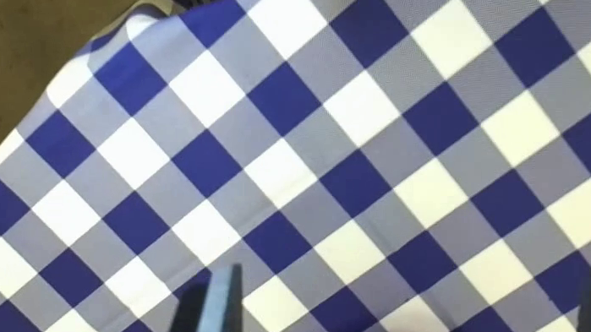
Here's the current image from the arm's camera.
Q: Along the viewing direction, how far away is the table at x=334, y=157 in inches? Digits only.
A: 19
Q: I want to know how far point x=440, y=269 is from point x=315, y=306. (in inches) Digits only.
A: 4
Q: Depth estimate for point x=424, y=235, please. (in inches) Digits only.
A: 19
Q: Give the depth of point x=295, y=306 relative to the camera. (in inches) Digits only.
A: 20
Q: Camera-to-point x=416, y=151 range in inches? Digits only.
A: 19
